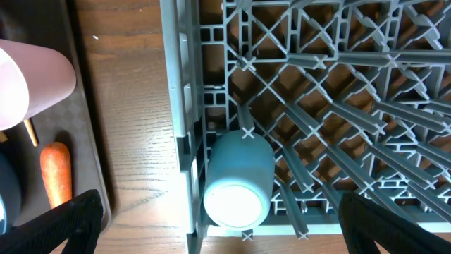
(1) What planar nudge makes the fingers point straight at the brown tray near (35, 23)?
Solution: 20.5 centimetres to the left and 7.0 centimetres up, then it's aligned.
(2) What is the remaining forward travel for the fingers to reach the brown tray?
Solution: The brown tray is 19.6 centimetres ahead.
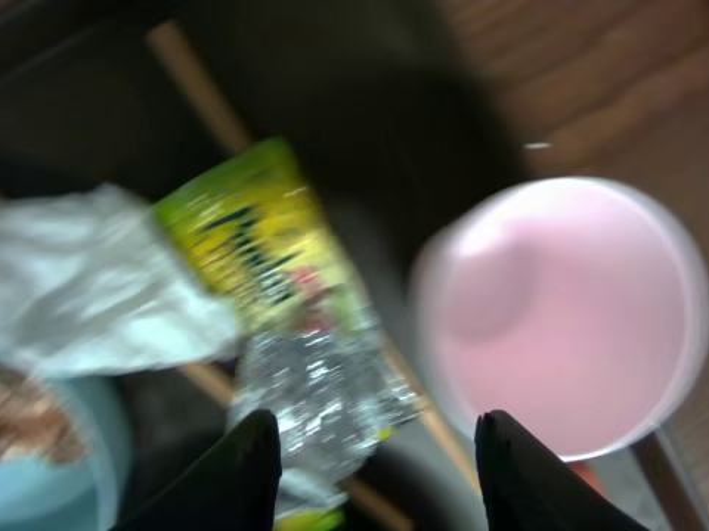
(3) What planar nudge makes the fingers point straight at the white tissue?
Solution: 10.7 centimetres to the left and 0.1 centimetres up, then it's aligned.
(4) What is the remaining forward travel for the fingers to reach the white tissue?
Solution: The white tissue is 6.9 centimetres ahead.
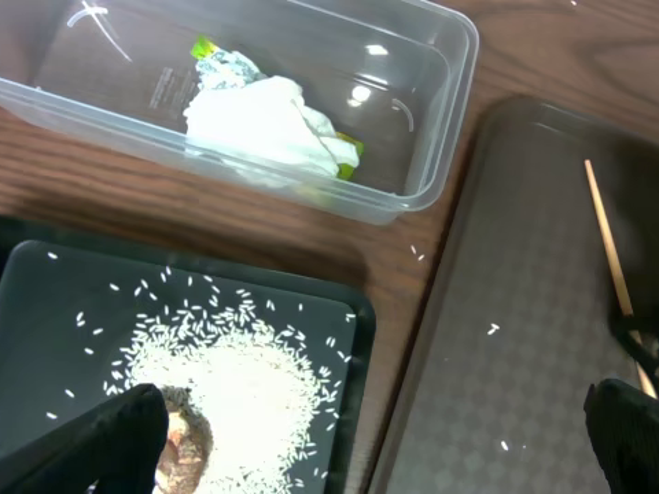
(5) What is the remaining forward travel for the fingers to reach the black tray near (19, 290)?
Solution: The black tray near (19, 290) is 19.2 centimetres ahead.
